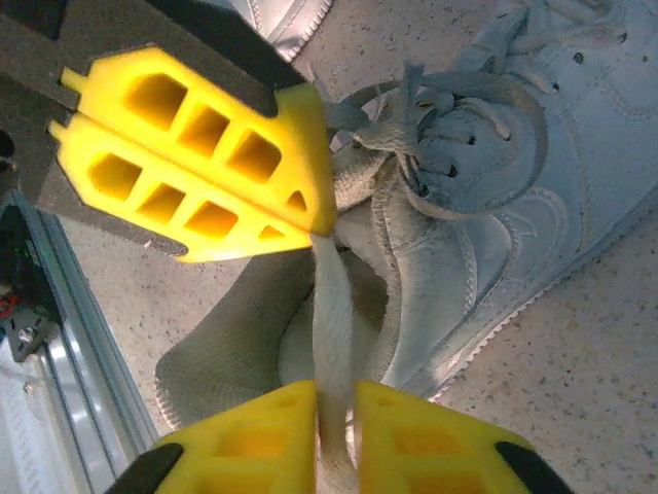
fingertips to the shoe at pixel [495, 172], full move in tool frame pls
51 mm right; 38 mm up; 58 mm forward
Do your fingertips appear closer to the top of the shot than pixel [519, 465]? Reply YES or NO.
YES
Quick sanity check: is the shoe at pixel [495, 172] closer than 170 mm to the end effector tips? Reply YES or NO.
YES
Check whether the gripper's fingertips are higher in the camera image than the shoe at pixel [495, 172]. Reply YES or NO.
NO
